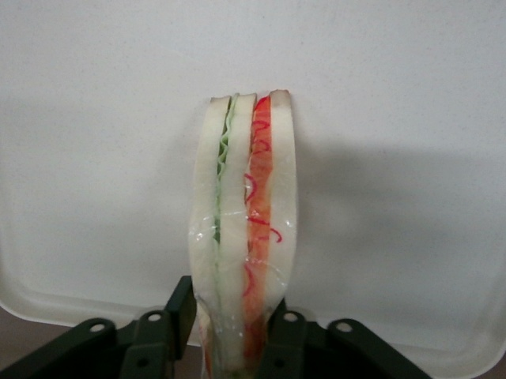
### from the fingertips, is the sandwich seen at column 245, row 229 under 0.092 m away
Yes

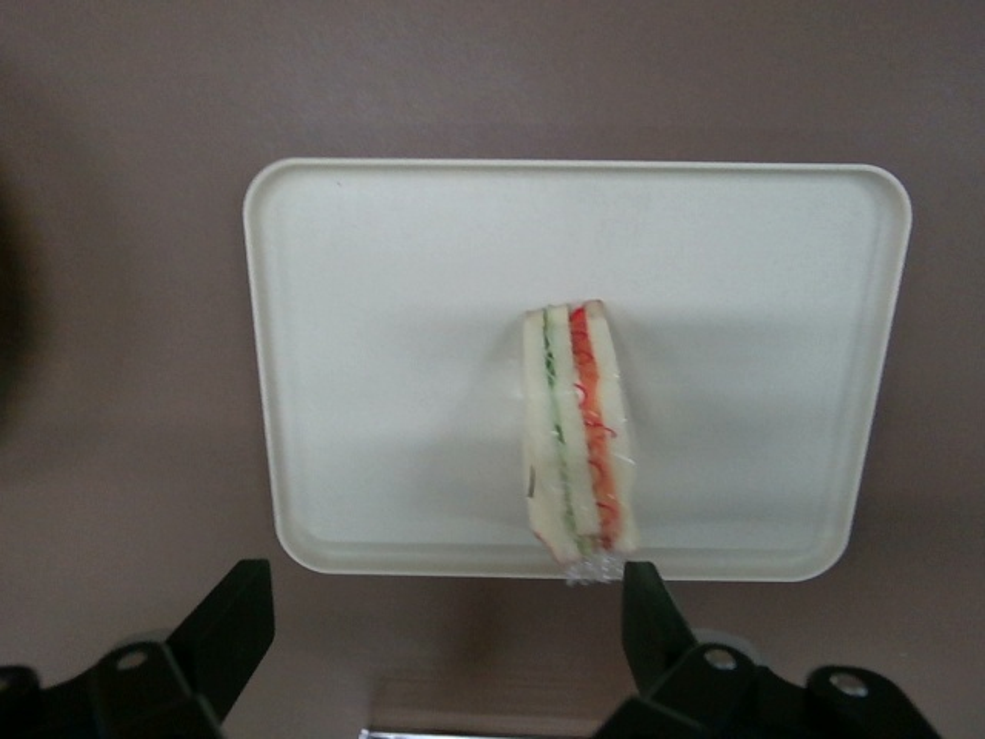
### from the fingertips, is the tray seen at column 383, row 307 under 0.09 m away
No

